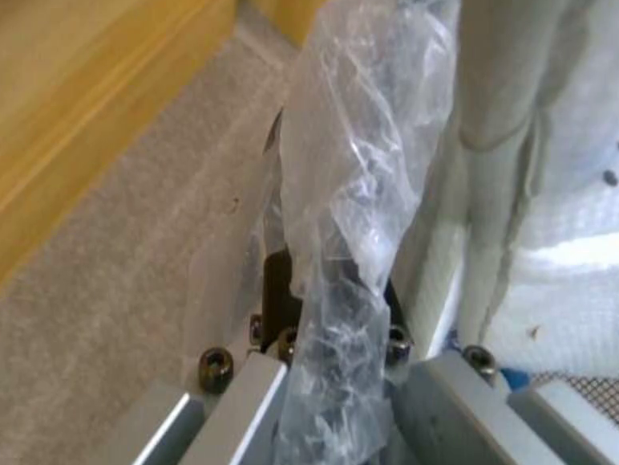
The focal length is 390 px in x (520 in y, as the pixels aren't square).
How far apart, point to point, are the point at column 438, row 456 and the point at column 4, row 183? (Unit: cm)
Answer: 46.0
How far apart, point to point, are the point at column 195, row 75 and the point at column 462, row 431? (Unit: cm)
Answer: 61.2
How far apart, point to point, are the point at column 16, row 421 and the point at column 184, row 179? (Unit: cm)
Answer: 29.6
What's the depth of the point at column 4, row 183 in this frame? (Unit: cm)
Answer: 38.0
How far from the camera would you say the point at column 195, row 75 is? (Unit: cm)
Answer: 61.0
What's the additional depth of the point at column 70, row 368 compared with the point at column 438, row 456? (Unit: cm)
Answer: 33.8
